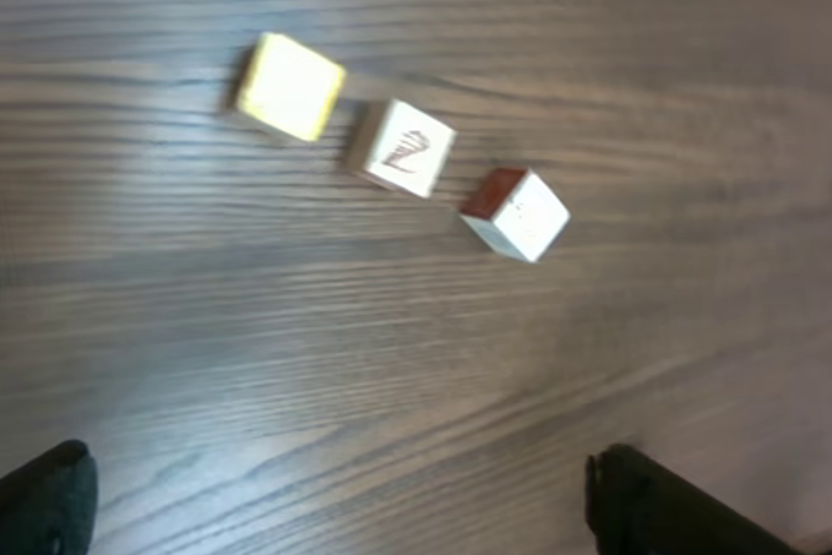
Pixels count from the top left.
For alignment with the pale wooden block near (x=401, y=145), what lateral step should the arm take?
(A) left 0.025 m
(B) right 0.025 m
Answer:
(B) right 0.025 m
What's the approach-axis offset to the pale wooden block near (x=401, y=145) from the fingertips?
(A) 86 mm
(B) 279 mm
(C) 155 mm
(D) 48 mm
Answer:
(C) 155 mm
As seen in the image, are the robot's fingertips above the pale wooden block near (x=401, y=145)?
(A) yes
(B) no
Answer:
(B) no
